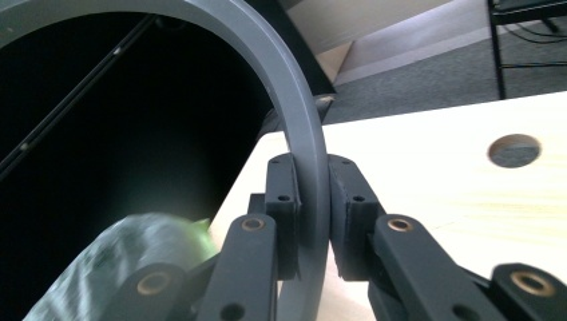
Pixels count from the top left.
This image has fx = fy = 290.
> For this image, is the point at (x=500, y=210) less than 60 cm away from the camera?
Yes
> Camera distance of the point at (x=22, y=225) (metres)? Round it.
I'd say 1.05 m.
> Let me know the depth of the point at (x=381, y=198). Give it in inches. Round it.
About 16 in.
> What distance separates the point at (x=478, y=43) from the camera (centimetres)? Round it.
About 139 cm.
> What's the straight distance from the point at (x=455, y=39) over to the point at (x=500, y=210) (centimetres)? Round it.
It comes to 152 cm.
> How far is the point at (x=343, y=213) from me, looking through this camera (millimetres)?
81 mm, roughly.
